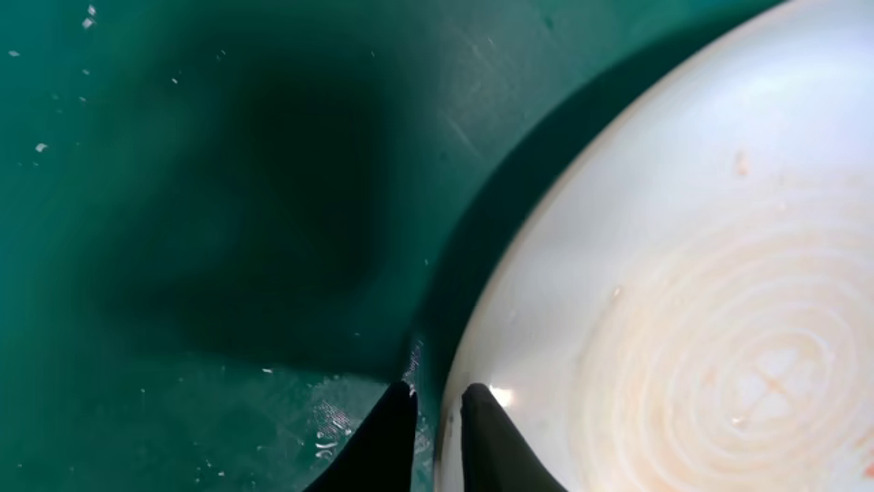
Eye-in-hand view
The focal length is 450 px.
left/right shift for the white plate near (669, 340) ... right by 6cm
